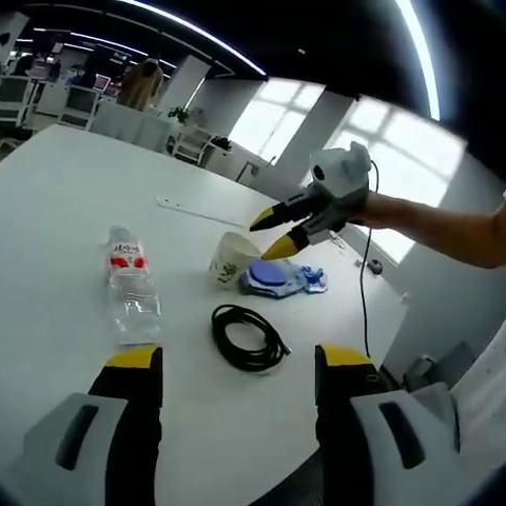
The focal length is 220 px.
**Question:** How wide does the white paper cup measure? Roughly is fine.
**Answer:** Approx. 57 mm.

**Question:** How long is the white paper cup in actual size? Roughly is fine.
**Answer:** Approx. 96 mm.

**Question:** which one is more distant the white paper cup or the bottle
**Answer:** The white paper cup.

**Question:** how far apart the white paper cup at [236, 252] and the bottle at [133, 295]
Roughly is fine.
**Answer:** Approx. 175 mm.

